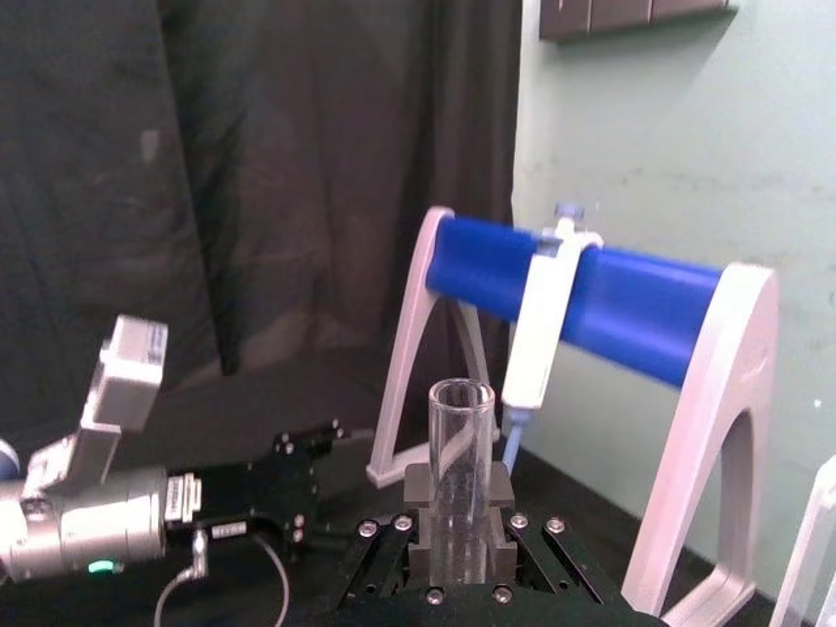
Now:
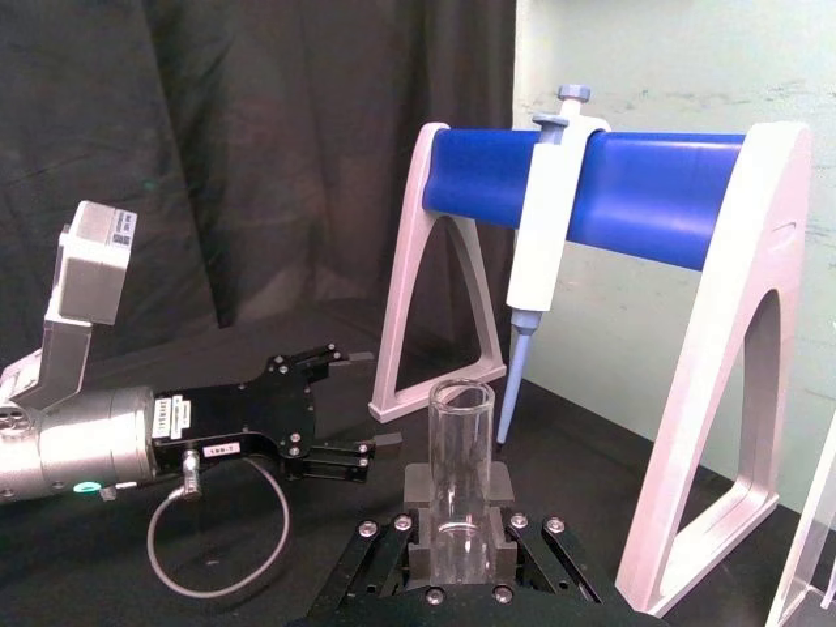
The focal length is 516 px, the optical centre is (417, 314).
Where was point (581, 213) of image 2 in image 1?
[574, 318]
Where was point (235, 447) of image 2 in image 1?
[242, 526]
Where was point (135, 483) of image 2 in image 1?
[145, 560]
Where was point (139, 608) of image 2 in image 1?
out of view
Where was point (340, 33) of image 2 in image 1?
[353, 100]
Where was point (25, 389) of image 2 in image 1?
[54, 482]
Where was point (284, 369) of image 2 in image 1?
[289, 447]
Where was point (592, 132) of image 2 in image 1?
[585, 247]
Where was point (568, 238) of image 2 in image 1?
[562, 339]
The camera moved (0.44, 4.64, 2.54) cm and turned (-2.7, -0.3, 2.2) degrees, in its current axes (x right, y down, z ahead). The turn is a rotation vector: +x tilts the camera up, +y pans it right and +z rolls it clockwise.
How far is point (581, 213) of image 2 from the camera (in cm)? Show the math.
Match in image 1: (574, 318)
Lens distortion: small
Without the rotation = (574, 318) rotated by (2.7, 0.3, -2.2) degrees = (577, 288)
Shift in y = 288 − 213 = 75 px
Pixels from centre = 288 − 314 = -26 px
Depth = (focal length × move down − pixels from centre × move ahead) ÷ shift = (516 × 4.64 − (-26) × 2.54) ÷ 75 = (2394.24 − (-66.04)) ÷ 75 = 2460.28 ÷ 75 = 32.8 cm
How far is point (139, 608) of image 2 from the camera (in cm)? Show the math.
Match in image 1: out of view, so can't triangulate
Estimated depth ≈ 32.8 cm
